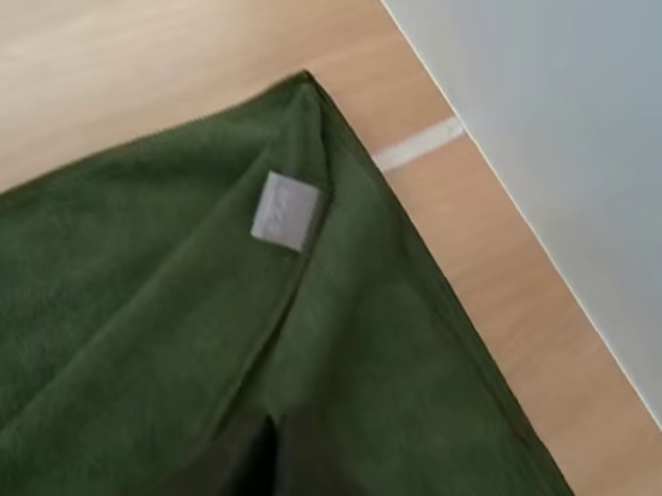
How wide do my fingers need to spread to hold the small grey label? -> 2.8 cm
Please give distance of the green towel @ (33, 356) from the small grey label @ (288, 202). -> 14.4 cm
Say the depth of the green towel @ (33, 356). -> 31.9 cm
